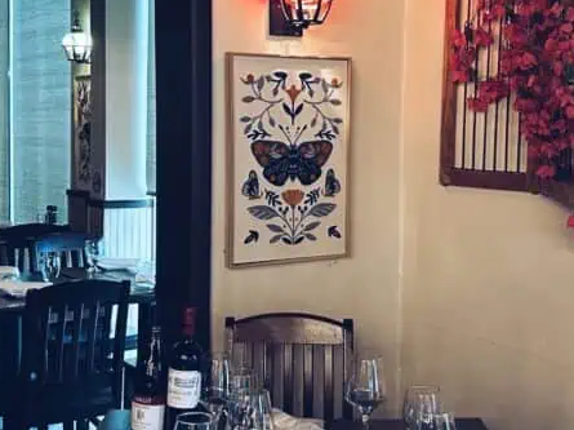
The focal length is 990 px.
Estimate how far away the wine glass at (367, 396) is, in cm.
233.2
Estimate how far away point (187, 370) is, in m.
2.225
